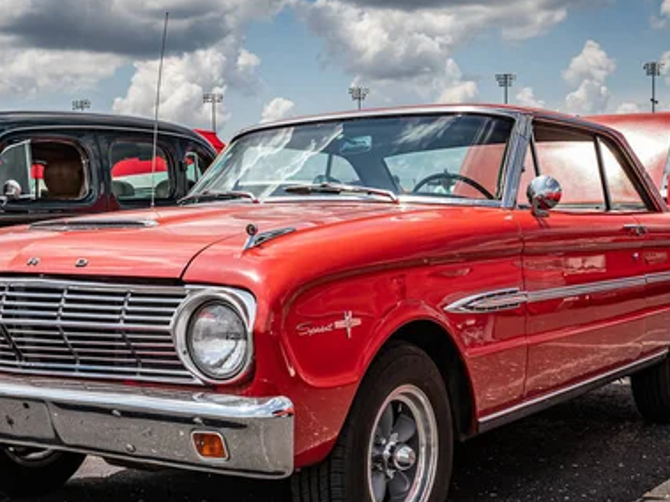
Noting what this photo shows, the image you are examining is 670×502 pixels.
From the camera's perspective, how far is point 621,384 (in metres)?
7.55

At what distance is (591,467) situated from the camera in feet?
17.0

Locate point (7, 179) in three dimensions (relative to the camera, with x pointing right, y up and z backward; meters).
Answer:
(-2.05, 0.45, -6.84)

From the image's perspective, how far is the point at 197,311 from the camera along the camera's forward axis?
3.19 meters

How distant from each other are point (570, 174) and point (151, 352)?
2720 mm

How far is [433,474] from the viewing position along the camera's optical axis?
3809mm

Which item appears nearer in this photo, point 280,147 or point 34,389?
point 34,389

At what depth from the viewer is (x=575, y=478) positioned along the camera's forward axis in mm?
4972

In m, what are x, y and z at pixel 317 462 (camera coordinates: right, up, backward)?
(-0.05, -0.63, -3.29)

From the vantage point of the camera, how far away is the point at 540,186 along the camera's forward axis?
447 cm

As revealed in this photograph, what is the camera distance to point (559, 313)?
4.61 metres

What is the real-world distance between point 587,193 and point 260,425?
9.33 ft

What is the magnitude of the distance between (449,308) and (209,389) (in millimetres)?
1030

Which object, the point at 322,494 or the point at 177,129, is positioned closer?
the point at 322,494

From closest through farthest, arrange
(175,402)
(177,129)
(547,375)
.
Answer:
(175,402)
(547,375)
(177,129)

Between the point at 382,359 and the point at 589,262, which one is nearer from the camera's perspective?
the point at 382,359

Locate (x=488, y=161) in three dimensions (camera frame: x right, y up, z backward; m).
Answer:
(0.63, 0.37, -4.58)

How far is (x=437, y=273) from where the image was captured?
3800 millimetres

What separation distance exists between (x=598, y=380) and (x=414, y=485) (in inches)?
61.5

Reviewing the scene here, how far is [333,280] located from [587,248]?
195 cm

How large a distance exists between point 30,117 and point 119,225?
342 centimetres

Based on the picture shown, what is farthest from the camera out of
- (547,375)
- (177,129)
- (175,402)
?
(177,129)

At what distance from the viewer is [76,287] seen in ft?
11.1
